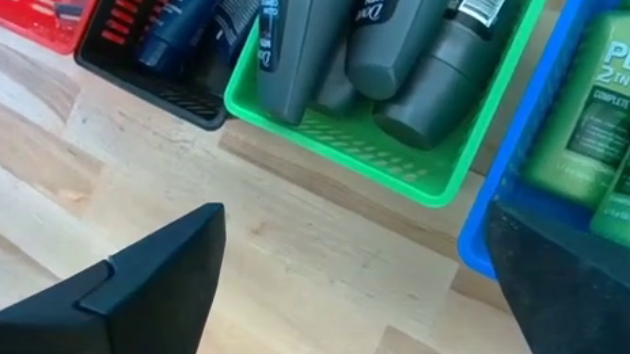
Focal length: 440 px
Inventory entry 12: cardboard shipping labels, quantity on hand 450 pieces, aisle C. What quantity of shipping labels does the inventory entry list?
450 pieces

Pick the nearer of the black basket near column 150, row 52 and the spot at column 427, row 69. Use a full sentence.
Between the black basket near column 150, row 52 and the spot at column 427, row 69, the one that comes first in depth is the spot at column 427, row 69.

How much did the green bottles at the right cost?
Can't tell from the photo.

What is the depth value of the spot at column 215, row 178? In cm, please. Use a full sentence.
The spot at column 215, row 178 lies at roughly 27.3 cm from the camera.

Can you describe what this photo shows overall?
Several colourful plastic baskets sit on a light wood-patterned surface, with bottles and other containers inside them. Two dark gripper fingers reach in from the lower left and lower right.

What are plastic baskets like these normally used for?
They are normally used for holding and sorting small items.

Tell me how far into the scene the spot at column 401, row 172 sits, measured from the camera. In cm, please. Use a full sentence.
From where the picture was taken, the spot at column 401, row 172 is about 18.9 cm away.

